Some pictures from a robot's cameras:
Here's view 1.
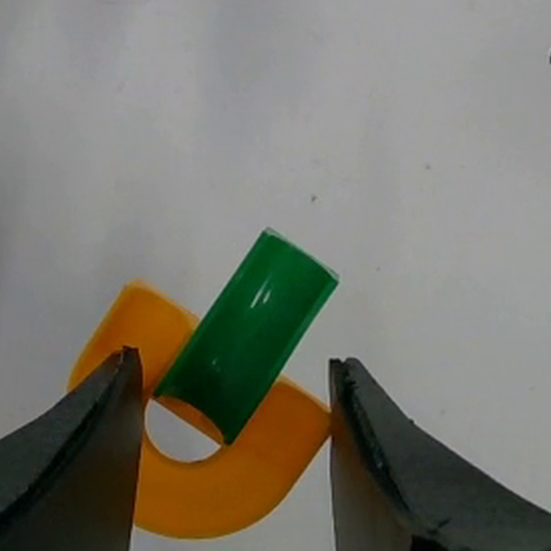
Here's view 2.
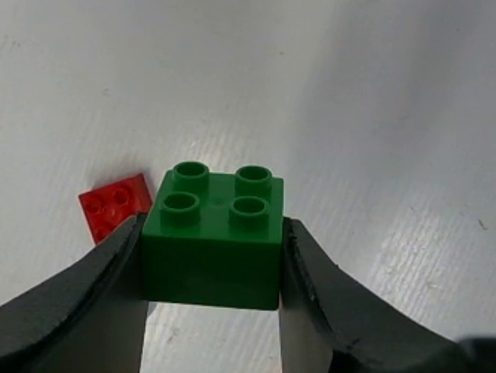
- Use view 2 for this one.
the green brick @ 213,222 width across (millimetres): 31
